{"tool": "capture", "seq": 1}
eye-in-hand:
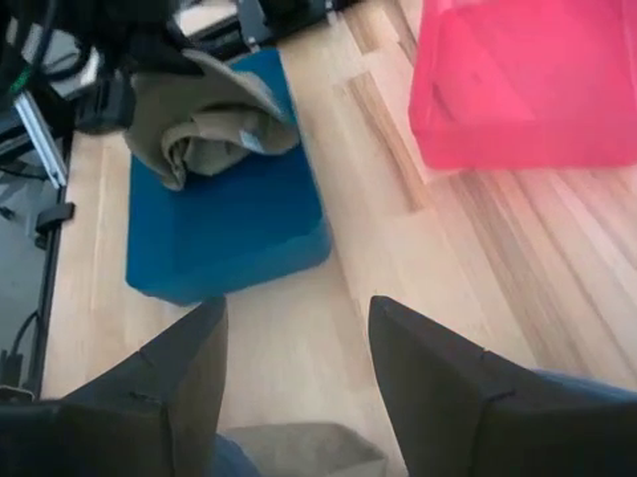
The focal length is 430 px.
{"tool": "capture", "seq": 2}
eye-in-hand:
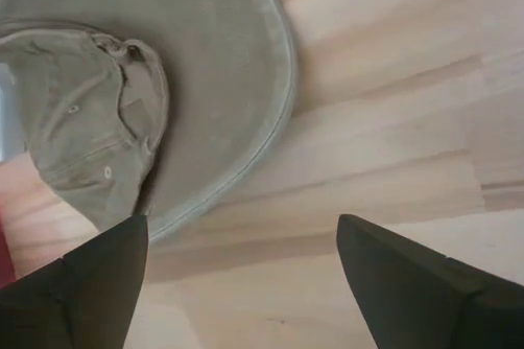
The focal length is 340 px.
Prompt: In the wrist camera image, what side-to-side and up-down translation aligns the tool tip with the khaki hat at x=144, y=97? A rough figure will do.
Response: Left 0.05 metres and up 0.03 metres.

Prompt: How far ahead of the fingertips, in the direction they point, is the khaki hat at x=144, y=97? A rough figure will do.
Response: 0.11 metres.

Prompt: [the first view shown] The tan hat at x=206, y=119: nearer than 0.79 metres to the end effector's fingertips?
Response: Yes.

